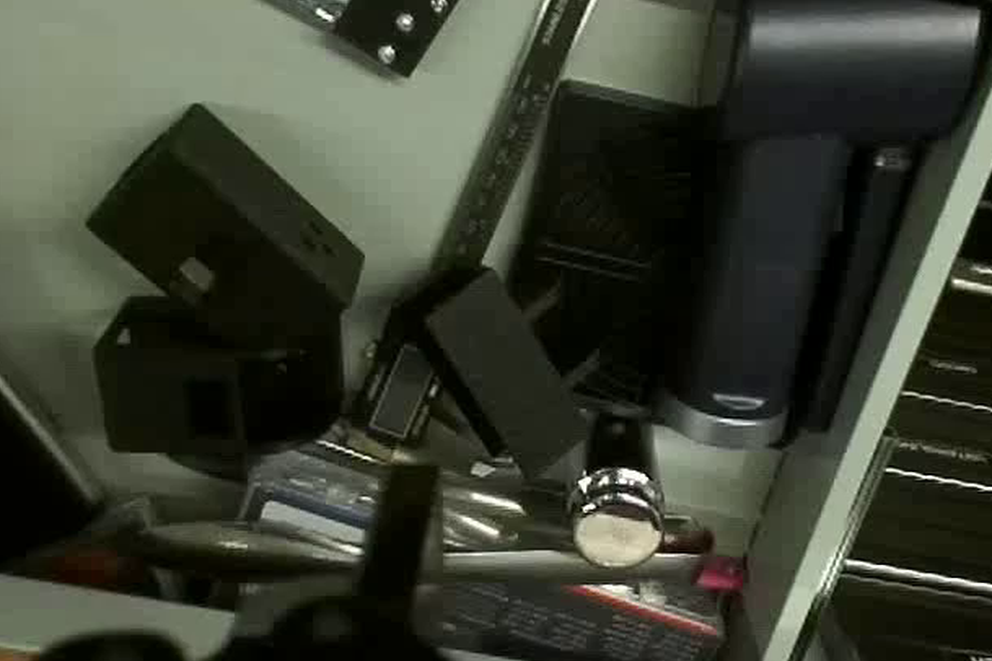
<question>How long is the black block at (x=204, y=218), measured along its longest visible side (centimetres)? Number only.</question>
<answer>8.3</answer>
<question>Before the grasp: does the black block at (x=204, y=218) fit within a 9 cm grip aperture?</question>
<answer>yes</answer>
